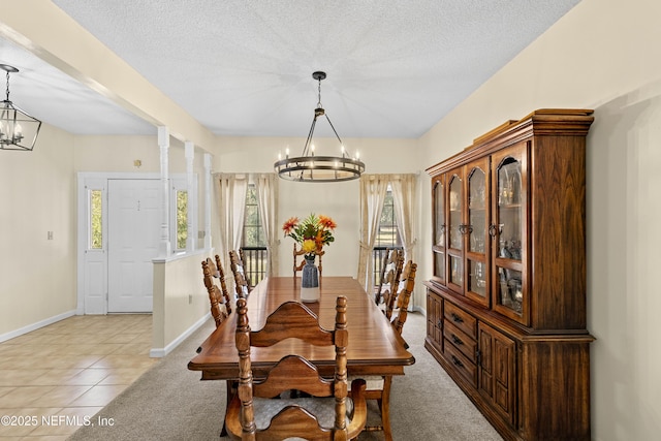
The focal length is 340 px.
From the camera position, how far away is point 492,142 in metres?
2.47

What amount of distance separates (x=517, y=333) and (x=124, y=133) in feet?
18.6

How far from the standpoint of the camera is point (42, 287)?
4676 mm

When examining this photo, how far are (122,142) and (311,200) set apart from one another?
3048 millimetres

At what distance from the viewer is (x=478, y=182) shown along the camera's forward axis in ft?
9.03

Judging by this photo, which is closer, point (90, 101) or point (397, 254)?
point (397, 254)

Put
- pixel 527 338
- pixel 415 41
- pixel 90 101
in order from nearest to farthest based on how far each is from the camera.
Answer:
pixel 527 338
pixel 415 41
pixel 90 101

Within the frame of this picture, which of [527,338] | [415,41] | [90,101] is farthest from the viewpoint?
[90,101]

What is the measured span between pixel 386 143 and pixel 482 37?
308 cm

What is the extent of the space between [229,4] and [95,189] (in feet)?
14.5

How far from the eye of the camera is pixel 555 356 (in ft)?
6.63

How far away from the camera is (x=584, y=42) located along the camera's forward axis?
2139mm

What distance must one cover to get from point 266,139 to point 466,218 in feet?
11.9

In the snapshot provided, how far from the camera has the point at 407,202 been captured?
5562 millimetres

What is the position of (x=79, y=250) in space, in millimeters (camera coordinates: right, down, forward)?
(-3839, 457, 5262)

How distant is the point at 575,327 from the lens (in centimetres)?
206

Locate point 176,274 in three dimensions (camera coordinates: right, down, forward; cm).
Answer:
(-177, 61, 395)

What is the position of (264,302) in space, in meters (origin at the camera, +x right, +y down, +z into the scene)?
(-0.52, 0.64, 2.71)

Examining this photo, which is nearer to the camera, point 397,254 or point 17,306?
point 397,254

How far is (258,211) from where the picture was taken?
219 inches

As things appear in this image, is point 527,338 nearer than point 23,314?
Yes

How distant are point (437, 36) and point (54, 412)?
398 centimetres

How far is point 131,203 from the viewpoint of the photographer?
534cm
